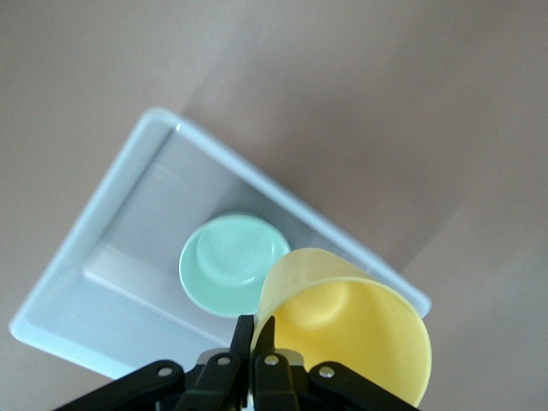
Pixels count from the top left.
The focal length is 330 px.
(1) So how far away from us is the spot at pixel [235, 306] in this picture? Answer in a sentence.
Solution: I'd say 39.1 cm.
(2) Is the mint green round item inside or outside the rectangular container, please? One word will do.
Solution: Inside
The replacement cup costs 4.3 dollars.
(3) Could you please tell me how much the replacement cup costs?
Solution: 4.3 dollars
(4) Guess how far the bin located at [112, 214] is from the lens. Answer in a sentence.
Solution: That's 37.3 cm.
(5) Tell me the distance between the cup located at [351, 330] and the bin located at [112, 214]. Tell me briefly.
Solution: Just about 29.4 cm.
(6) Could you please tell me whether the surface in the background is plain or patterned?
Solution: Mostly plain
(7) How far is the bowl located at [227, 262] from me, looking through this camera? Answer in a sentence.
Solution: It's about 40.0 cm away.
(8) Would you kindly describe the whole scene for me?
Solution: A black gripper holds a yellow cup over a pale blue rectangular tray. A small mint green bowl sits in the tray, which rests on a plain beige-grey surface with soft shadows.
